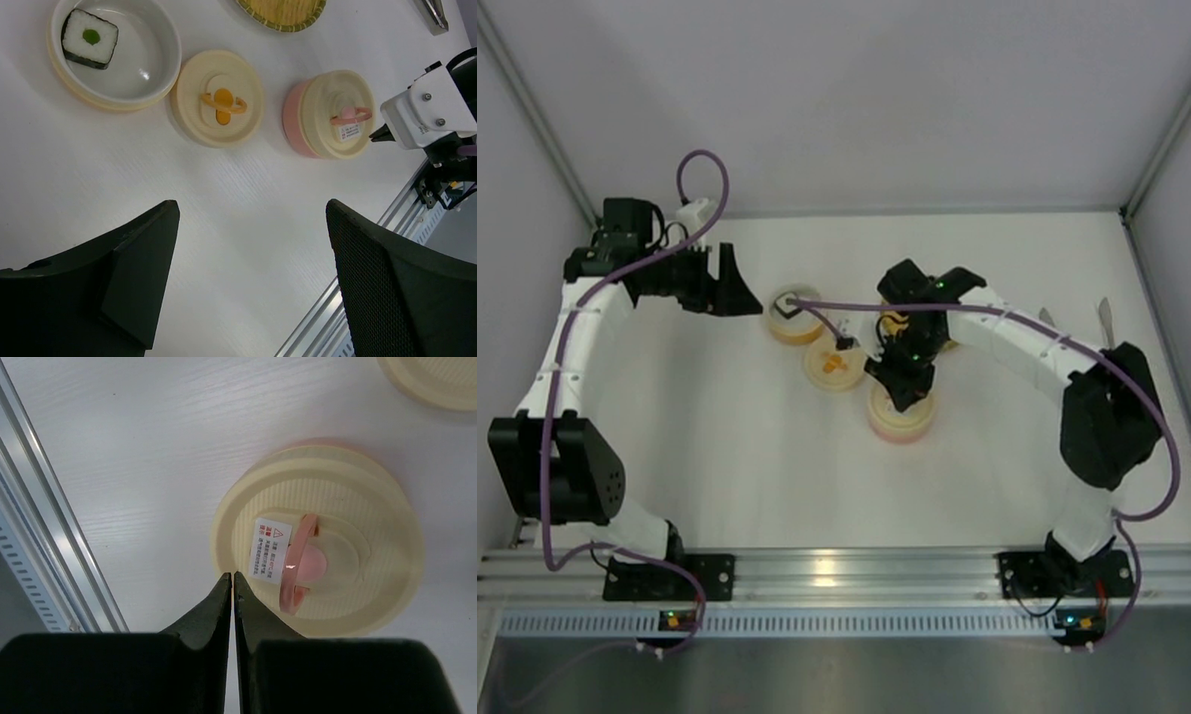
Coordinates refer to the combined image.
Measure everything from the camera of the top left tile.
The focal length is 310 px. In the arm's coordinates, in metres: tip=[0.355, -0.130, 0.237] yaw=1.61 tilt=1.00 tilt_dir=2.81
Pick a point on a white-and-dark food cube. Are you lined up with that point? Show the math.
White-and-dark food cube: at (90, 37)
Where the gripper would land if lowered vertically: (155, 191)
Error right in the image ≈ -0.067 m
Error up in the image ≈ 0.143 m
Image right, in the arm's axes = (cos(yaw), sin(yaw)) = (cos(1.61), sin(1.61)) = (-0.039, 0.999)
Image up, in the arm's axes = (-sin(yaw), cos(yaw)) = (-0.999, -0.039)
Move = error right × image right + error up × image up = -0.067 × (-0.039, 0.999) + 0.143 × (-0.999, -0.039) = (-0.140, -0.073) m
New position = tip + move = (0.355, -0.130) + (-0.140, -0.073) = (0.215, -0.203) m
Distance to move = √((-0.140)² + (-0.073)²) = 0.158 m
Lined up (within 0.02 m)? 0.158 ≥ 0.02, so no
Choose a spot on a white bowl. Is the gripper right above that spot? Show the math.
White bowl: at (157, 65)
Where the gripper would land if lowered vertically: (155, 191)
Error right in the image ≈ -0.004 m
Error up in the image ≈ 0.134 m
Image right, in the arm's axes = (cos(yaw), sin(yaw)) = (cos(1.61), sin(1.61)) = (-0.039, 0.999)
Image up, in the arm's axes = (-sin(yaw), cos(yaw)) = (-0.999, -0.039)
Move = error right × image right + error up × image up = -0.004 × (-0.039, 0.999) + 0.134 × (-0.999, -0.039) = (-0.134, -0.009) m
New position = tip + move = (0.355, -0.130) + (-0.134, -0.009) = (0.221, -0.139) m
Distance to move = √((-0.134)² + (-0.009)²) = 0.134 m
Lined up (within 0.02 m)? 0.134 ≥ 0.02, so no
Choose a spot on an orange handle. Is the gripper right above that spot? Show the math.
Orange handle: at (240, 109)
Where the gripper would land if lowered vertically: (155, 191)
Error right in the image ≈ 0.087 m
Error up in the image ≈ 0.092 m
Image right, in the arm's axes = (cos(yaw), sin(yaw)) = (cos(1.61), sin(1.61)) = (-0.039, 0.999)
Image up, in the arm's axes = (-sin(yaw), cos(yaw)) = (-0.999, -0.039)
Move = error right × image right + error up × image up = 0.087 × (-0.039, 0.999) + 0.092 × (-0.999, -0.039) = (-0.095, 0.083) m
New position = tip + move = (0.355, -0.130) + (-0.095, 0.083) = (0.260, -0.047) m
Distance to move = √((-0.095)² + 0.083²) = 0.126 m
Lined up (within 0.02 m)? 0.126 ≥ 0.02, so no
